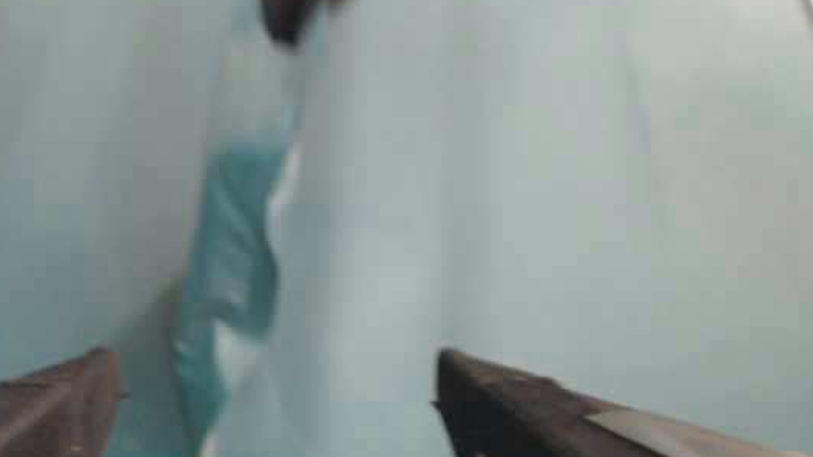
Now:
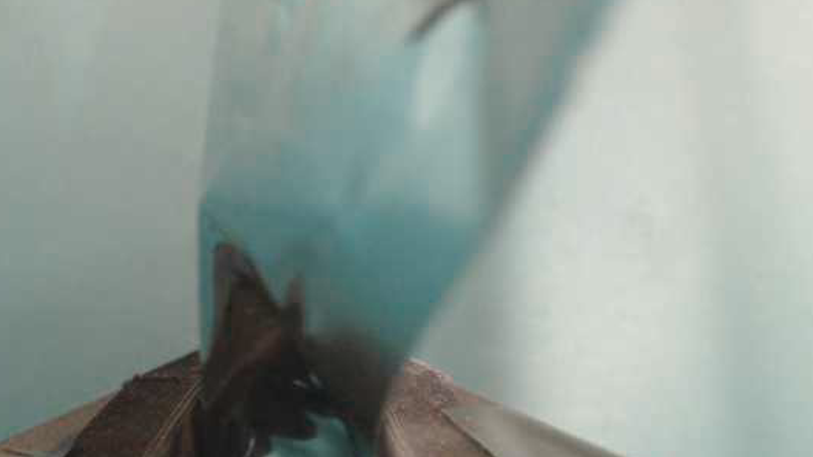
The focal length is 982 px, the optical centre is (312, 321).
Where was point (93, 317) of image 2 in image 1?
[124, 259]
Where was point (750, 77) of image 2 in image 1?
[481, 175]
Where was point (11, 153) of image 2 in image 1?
[82, 179]
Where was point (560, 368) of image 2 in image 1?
[356, 304]
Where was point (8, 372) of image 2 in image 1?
[83, 279]
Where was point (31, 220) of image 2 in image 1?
[93, 211]
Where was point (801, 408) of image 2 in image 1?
[476, 334]
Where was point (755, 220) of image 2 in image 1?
[469, 246]
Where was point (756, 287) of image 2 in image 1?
[464, 278]
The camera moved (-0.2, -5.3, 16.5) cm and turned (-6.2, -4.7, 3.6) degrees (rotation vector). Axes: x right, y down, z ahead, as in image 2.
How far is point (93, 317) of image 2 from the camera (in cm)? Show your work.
Match in image 1: (124, 259)
Lens distortion: small
Corrected for the turn = (124, 259) rotated by (6.2, 4.7, -3.6) degrees = (198, 162)
Parallax in y = 162 − 317 = -155 px
Pixels from centre = 162 − 321 = -159 px
Depth = (focal length × move down − pixels from centre × move ahead) ÷ parallax = (982 × (-5.3) − (-159) × 16.5) ÷ (-155) = (-5204.6 − (-2623.5)) ÷ (-155) = -2581.1 ÷ (-155) = 16.7 cm
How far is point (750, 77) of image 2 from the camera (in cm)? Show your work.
Match in image 1: (481, 175)
Lens distortion: small
Corrected for the turn = (481, 175) rotated by (6.2, 4.7, -3.6) degrees = (557, 47)
Parallax in x = 557 − 750 = -193 px
Pixels from centre = 557 − 312 = 245 px
Depth = (focal length × move right − pixels from centre × move ahead) ÷ parallax = (982 × (-0.2) − 245 × 16.5) ÷ (-193) = (-196.4 − 4042.5) ÷ (-193) = -4238.9 ÷ (-193) = 22.0 cm
